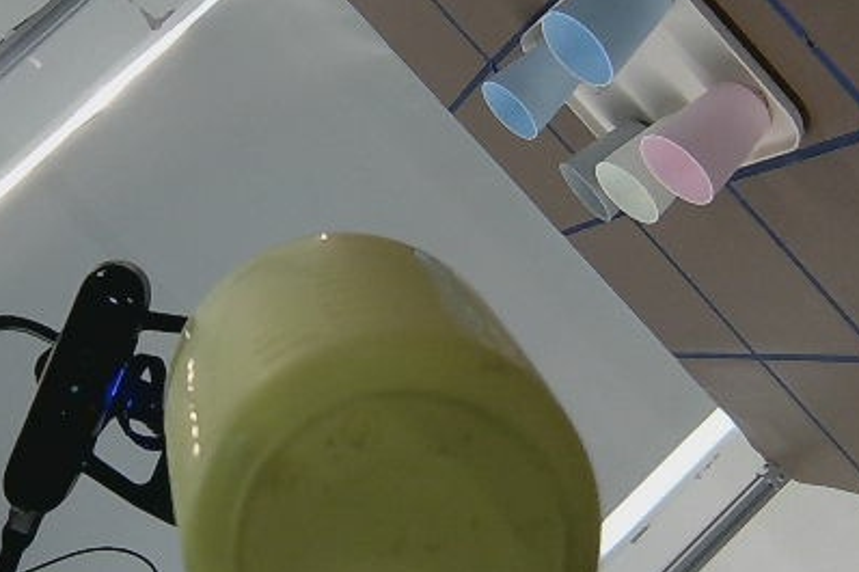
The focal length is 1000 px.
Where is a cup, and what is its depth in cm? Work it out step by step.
Position in the image: (702, 143)
Edge pixels: (683, 111), (739, 167)
Apparent span = √((739 − 683)² + (167 − 111)²) = 79 px
Actual span ≈ 6.5 cm
Depth = focal length × actual span ÷ apparent span = 1000 × 6.5 ÷ 79 = 82.3 cm
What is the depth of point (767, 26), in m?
0.751
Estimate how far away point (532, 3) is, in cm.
101.0
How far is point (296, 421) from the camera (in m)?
0.201
